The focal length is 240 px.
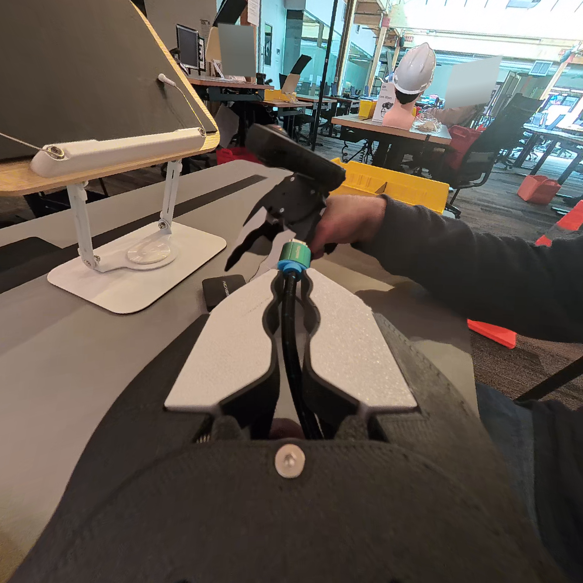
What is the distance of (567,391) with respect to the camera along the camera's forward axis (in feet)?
3.77

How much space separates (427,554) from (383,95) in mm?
2222

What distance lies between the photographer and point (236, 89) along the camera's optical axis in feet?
8.23

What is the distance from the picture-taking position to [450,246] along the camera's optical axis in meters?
0.32

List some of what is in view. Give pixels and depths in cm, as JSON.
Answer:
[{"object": "grey table", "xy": [79, 363], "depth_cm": 25.6}]

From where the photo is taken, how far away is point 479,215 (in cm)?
286.8

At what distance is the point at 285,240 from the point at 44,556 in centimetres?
26.8

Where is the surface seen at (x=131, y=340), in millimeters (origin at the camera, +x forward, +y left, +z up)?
(284, 186, -57)

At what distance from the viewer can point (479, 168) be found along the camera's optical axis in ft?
7.13

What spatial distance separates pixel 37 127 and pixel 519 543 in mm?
369

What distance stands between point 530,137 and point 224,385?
7.50 meters

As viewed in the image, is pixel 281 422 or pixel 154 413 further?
pixel 281 422

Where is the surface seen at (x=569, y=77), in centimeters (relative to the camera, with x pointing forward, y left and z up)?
(478.5, -544.4, 417.9)

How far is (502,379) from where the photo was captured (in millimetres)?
1145

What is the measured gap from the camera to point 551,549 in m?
0.19

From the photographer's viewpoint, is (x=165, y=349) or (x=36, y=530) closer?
(x=165, y=349)

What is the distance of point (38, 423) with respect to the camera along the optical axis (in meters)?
0.21

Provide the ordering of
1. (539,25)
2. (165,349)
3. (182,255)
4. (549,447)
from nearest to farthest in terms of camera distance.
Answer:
(165,349)
(549,447)
(182,255)
(539,25)
